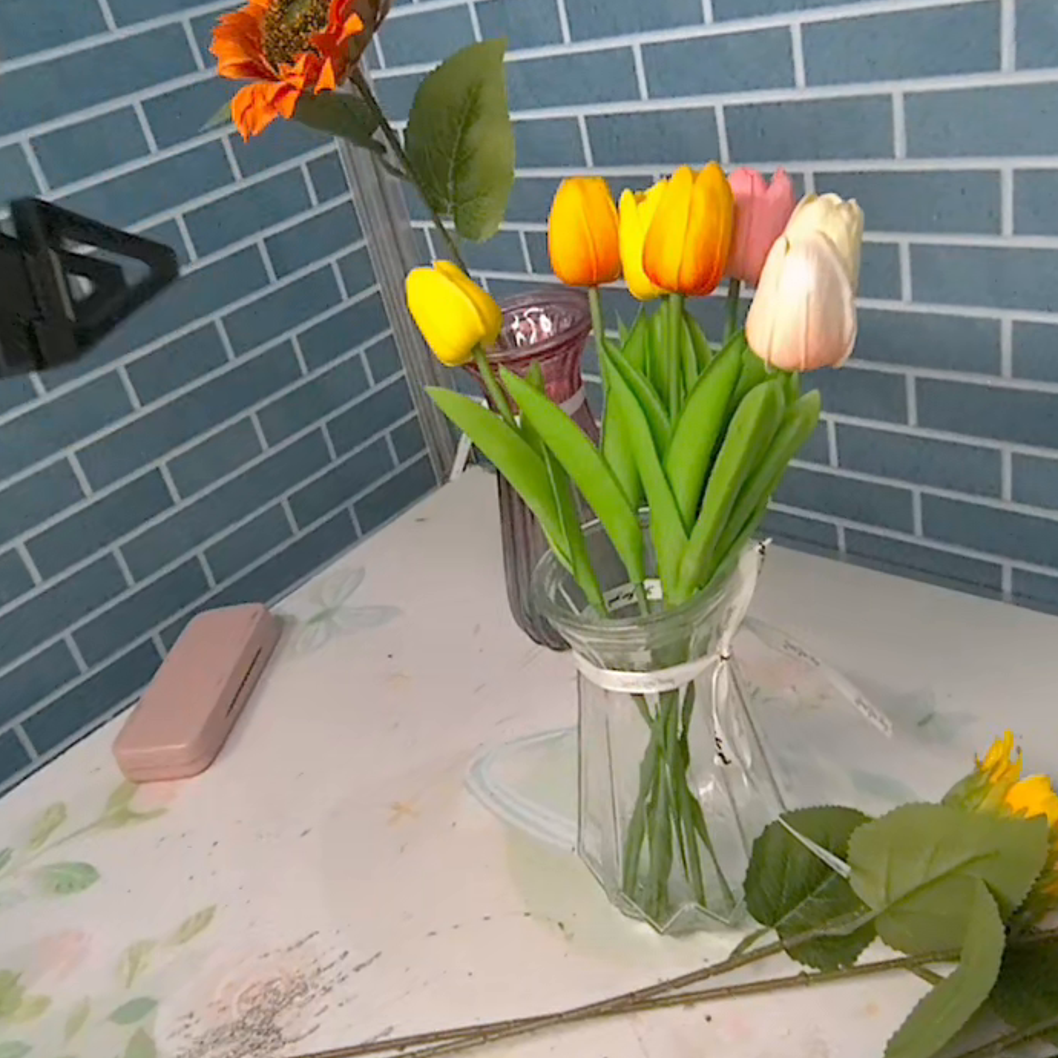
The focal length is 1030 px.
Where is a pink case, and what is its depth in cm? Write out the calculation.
Position in the image: (167, 747)
Opposite edges: (144, 780), (256, 604)
Size in pixels = sqrt((256 - 144)^2 + (780 - 604)^2) = 209 px
Actual size: about 15.3 cm
Depth = focal length * actual size / size in pixels = 1030 * 15.3 / 209 = 75.4 cm
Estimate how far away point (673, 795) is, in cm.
48.8
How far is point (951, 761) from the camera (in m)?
0.579
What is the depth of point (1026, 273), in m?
0.589
